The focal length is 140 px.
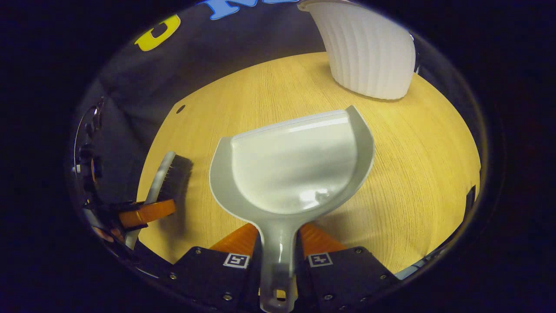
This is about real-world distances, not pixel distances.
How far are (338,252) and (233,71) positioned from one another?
0.660 metres

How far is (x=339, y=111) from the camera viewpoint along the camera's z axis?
0.551 feet

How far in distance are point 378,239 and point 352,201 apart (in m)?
0.068

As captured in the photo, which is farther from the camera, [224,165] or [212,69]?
[212,69]

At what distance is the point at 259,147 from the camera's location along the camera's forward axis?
0.610 feet

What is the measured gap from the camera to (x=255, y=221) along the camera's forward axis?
0.121 meters

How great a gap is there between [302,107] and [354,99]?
104 mm

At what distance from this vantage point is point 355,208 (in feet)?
0.440

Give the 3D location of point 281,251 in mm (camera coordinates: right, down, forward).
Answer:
(2, 87, 93)

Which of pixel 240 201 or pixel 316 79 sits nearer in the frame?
pixel 240 201

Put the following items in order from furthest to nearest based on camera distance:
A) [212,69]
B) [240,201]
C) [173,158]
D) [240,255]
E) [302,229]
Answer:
[212,69], [173,158], [240,201], [302,229], [240,255]

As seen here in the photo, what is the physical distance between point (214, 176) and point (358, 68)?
286 millimetres

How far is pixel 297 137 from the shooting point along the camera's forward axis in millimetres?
177

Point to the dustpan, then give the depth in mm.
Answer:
(295, 169), 163 mm

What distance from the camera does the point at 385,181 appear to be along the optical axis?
13.5 centimetres

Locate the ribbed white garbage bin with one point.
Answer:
(369,52)

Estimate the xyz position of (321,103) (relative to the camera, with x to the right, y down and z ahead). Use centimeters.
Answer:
(7.7, -11.6, 22.5)

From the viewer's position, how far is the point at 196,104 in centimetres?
40.0

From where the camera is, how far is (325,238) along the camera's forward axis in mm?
92
